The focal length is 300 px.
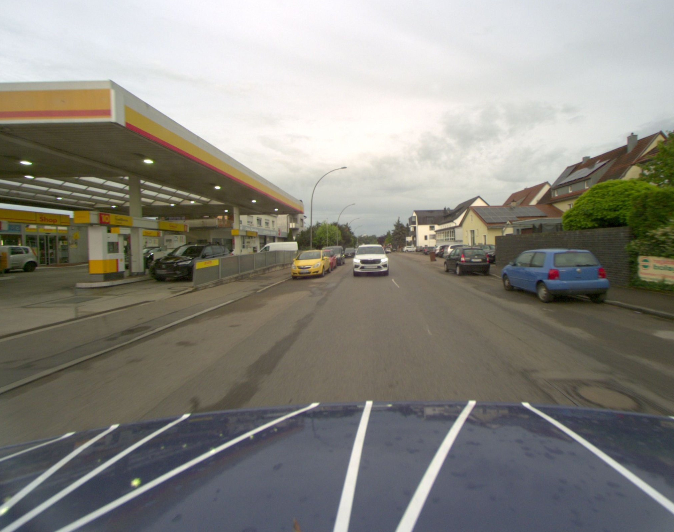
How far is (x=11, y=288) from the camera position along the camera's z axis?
45.5ft

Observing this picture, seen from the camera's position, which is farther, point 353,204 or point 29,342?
point 353,204

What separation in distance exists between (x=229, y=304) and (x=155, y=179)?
9.28m

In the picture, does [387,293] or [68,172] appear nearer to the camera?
[387,293]

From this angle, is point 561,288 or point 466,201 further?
point 466,201

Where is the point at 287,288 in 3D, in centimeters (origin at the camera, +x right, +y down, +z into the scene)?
(-202, 96, 1355)

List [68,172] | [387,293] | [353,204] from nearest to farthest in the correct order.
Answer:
[387,293], [68,172], [353,204]

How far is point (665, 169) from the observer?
14.2 metres

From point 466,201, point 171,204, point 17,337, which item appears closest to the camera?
point 17,337

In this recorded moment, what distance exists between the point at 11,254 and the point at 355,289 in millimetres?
16916

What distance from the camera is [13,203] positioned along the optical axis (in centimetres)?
2336

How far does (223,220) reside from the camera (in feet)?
116

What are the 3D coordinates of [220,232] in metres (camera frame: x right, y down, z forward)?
(-12.95, -3.86, 36.13)

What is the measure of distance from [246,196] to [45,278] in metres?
10.7

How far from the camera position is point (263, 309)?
9.09 m

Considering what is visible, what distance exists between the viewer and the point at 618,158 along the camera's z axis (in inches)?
1164

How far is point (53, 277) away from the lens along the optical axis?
679 inches

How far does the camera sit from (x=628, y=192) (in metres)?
10.4

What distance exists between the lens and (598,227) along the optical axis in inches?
452

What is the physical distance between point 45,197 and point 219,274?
1816 cm

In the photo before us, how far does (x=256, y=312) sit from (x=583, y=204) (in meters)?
13.5

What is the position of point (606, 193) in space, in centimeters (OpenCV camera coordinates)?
(1091, -292, 1100)

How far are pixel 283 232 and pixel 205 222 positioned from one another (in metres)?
21.0
